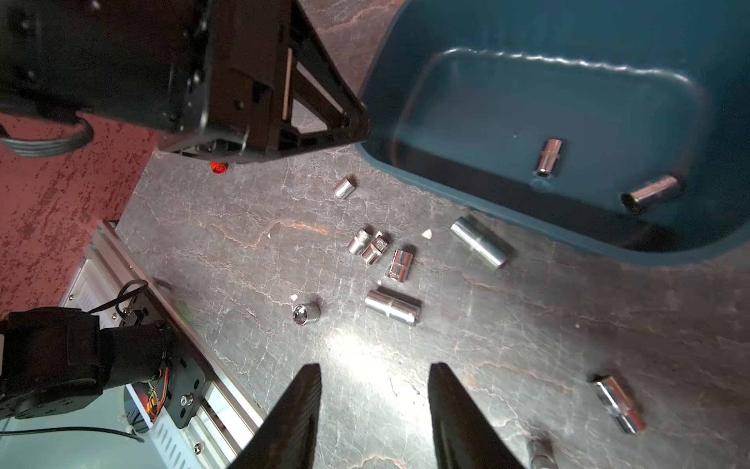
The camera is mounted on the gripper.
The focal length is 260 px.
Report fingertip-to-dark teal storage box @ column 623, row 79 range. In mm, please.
275 millimeters
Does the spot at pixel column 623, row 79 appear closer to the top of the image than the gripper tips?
yes
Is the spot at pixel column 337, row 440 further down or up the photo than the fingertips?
down
